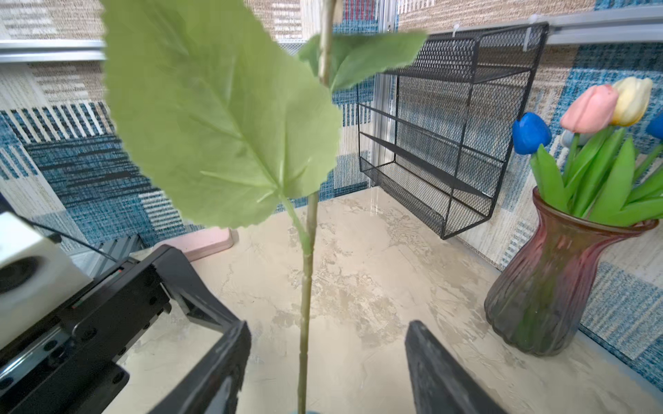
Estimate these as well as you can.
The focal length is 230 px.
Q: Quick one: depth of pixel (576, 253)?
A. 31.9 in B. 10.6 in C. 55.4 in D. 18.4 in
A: B. 10.6 in
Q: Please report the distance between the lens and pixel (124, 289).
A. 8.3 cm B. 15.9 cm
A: B. 15.9 cm
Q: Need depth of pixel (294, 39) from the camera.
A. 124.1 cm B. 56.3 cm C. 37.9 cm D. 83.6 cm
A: B. 56.3 cm
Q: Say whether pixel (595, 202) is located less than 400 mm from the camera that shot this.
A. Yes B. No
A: A. Yes
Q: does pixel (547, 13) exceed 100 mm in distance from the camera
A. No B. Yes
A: B. Yes
